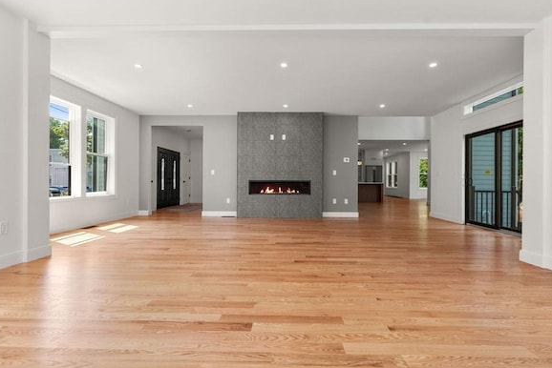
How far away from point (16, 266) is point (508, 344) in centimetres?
414

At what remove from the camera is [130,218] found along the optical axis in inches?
281

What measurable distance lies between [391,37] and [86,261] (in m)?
4.23

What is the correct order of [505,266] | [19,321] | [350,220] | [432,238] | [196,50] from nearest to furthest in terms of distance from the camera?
[19,321] < [505,266] < [196,50] < [432,238] < [350,220]

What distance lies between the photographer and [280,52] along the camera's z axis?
156 inches

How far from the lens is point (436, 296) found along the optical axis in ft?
7.41

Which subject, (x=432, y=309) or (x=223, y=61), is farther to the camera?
(x=223, y=61)

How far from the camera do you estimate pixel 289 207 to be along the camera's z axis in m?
7.38

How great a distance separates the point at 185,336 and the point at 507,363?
164 centimetres

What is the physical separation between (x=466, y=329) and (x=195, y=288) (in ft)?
6.31

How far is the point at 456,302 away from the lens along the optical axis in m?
2.15

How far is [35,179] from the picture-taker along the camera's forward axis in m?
3.36

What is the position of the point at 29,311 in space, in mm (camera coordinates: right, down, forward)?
(-1632, 841, 2029)

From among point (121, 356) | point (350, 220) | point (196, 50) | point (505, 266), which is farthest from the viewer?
point (350, 220)

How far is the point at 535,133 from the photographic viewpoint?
3143mm

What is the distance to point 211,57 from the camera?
4147mm

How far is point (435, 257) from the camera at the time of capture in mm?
3464

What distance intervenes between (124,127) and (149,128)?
80 cm

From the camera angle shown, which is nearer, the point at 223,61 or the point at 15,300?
the point at 15,300

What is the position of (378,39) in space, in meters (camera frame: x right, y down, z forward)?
(1.25, -1.76, 3.53)

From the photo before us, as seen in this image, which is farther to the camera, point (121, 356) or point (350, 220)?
point (350, 220)

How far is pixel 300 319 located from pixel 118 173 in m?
6.36

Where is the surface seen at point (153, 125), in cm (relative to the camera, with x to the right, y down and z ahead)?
(-327, -158, 798)
